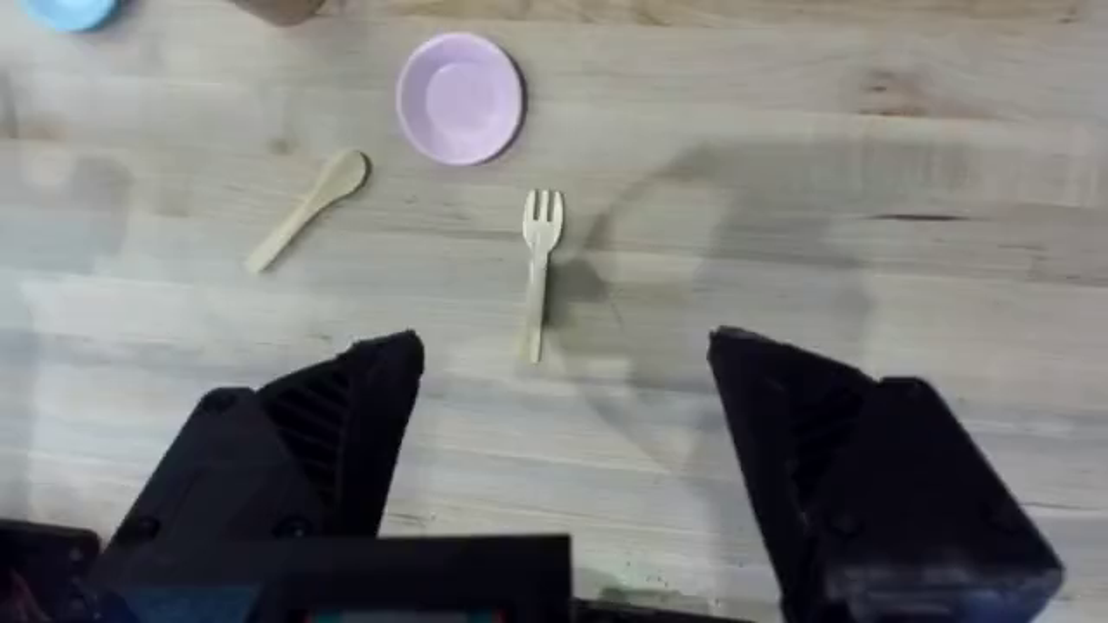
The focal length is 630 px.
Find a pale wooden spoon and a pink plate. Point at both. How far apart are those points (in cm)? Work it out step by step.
Pale wooden spoon: pixel (343, 173), depth ≈ 41.3 cm
Pink plate: pixel (459, 87), depth ≈ 39.4 cm
Gap across the image ≈ 9.3 cm
Depth gap = 41.3 − 39.4 = 1.9 cm
Total distance = √(gap across the image² + depth gap²) = √(9.3² + 1.9²) = 9.5 cm
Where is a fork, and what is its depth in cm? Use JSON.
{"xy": [544, 208], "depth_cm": 40.3}
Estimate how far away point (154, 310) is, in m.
0.449
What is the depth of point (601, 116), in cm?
39.3
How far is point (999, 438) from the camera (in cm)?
39.1
